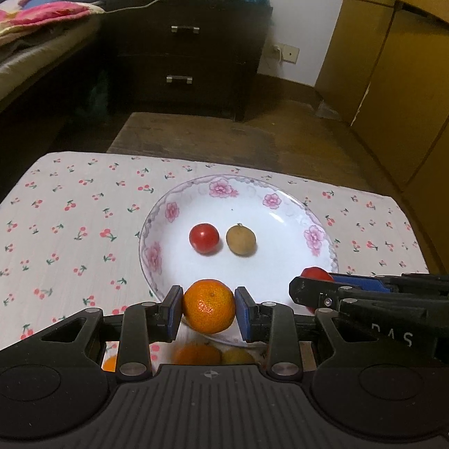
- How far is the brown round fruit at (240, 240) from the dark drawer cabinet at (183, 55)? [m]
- ~0.819 meters.
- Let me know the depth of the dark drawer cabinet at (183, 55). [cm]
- ~75.0 centimeters.
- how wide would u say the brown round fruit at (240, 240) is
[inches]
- ~1.1 inches.
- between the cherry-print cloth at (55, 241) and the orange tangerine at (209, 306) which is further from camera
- The cherry-print cloth.
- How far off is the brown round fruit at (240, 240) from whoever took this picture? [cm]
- ~24.4 centimeters.
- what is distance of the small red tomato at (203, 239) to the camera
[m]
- ~0.237 meters.
